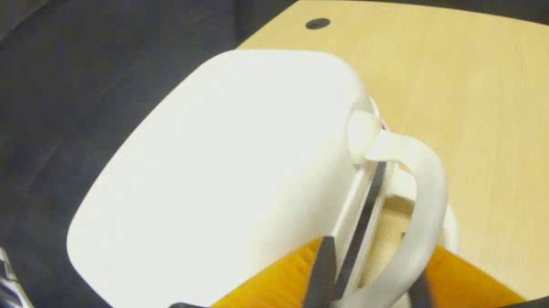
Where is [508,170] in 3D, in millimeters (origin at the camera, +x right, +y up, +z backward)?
(316, -37, -312)

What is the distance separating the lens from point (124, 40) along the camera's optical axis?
0.883 meters

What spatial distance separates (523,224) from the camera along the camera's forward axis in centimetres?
26.2

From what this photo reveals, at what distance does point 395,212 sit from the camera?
0.338 m

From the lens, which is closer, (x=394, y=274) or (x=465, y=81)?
(x=394, y=274)

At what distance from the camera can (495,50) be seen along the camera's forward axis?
449mm

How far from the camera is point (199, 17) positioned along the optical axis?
3.549ft

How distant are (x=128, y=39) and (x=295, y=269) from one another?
1.068 m

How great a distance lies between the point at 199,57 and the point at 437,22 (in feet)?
3.113

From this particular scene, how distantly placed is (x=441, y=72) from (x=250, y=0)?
3.455 ft

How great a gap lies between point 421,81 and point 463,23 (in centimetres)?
28.7

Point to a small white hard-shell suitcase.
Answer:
(219,182)

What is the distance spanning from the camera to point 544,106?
333 mm

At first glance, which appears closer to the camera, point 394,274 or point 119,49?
point 394,274

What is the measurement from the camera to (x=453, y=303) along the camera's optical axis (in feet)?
0.254

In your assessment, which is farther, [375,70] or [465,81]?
[375,70]

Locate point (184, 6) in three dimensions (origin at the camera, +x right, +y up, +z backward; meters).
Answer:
(-0.406, 0.625, -1.001)

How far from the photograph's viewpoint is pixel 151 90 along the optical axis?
1.059m
